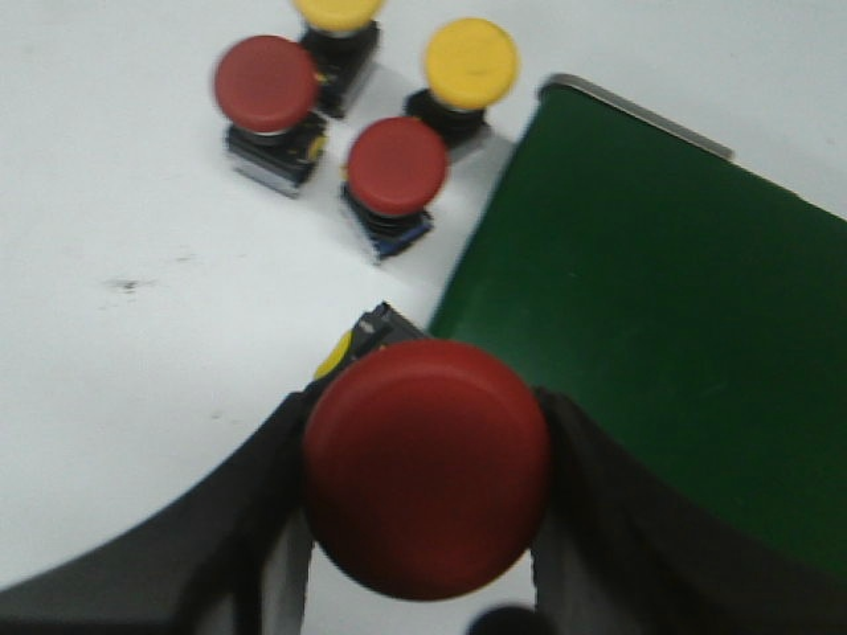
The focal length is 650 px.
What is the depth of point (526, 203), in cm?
24.8
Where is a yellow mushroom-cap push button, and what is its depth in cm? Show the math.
Pixel: (471, 62)
Edge pixels: (425, 66), (494, 101)
Apparent size = √((494 − 425)² + (101 − 66)²) = 77 px
True size ≈ 3.0 cm
Depth = focal length × true size ÷ apparent size = 650 × 3.0 ÷ 77 = 25.3 cm
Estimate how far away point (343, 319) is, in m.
0.299
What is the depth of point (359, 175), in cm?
23.6
